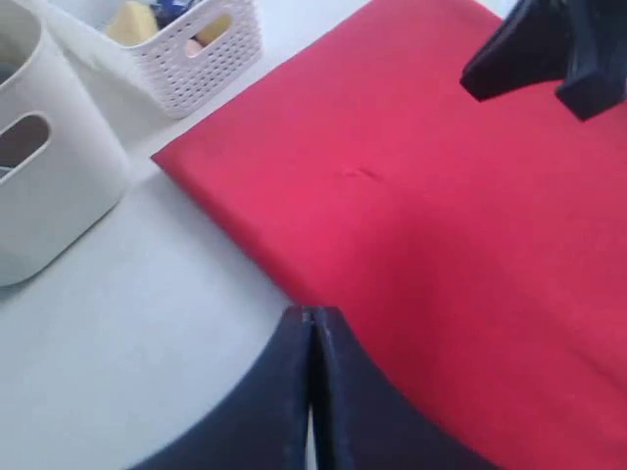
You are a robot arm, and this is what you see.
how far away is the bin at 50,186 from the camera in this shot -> 34.7 cm
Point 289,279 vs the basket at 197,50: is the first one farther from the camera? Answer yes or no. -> No
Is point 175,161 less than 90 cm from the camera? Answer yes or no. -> Yes
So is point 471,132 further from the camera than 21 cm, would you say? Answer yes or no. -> Yes
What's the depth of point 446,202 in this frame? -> 35.9 cm
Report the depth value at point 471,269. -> 32.6 cm
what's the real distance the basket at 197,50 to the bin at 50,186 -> 18.8 cm
